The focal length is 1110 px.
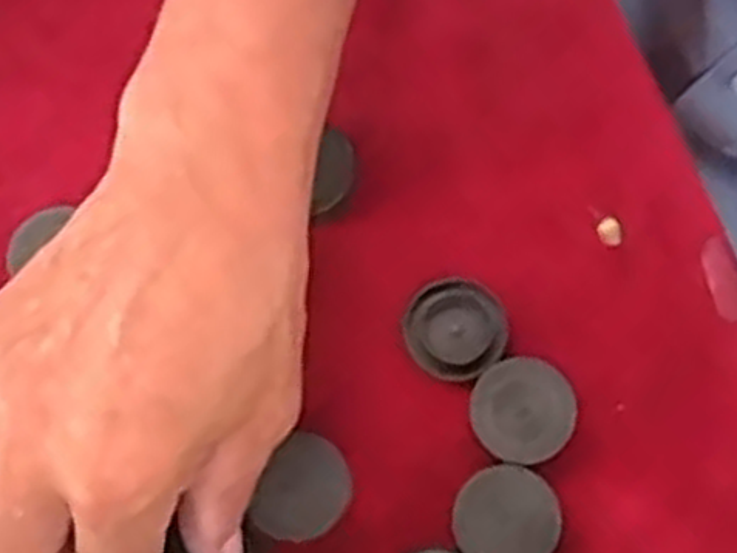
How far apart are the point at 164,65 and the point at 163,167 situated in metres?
0.029

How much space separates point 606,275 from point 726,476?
0.075 metres

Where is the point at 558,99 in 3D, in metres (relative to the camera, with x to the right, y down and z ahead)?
(0.065, -0.060, 0.374)

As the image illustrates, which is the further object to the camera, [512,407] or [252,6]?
[512,407]

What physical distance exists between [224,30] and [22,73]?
0.419 ft

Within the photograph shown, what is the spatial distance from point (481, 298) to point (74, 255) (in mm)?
131

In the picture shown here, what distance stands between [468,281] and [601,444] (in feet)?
0.224

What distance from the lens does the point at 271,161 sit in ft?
0.956

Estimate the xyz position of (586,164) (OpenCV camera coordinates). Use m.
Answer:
(0.074, -0.038, 0.371)

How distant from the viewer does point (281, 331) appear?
296mm

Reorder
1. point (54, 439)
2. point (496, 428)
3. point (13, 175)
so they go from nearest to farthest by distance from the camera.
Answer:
point (54, 439), point (496, 428), point (13, 175)

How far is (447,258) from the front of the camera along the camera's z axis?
0.369 metres

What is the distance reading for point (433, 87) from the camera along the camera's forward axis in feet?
1.236

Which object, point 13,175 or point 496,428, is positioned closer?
point 496,428

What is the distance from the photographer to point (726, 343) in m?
0.358

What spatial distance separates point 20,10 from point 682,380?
0.257 m

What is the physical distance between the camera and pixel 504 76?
14.82 inches

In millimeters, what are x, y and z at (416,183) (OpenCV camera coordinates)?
(16, -31, 373)

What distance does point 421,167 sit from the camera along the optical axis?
0.374m

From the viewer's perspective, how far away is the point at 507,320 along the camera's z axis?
36.1cm

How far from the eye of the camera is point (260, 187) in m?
0.290

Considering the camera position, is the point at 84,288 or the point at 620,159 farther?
the point at 620,159

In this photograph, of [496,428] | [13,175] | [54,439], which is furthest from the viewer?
[13,175]
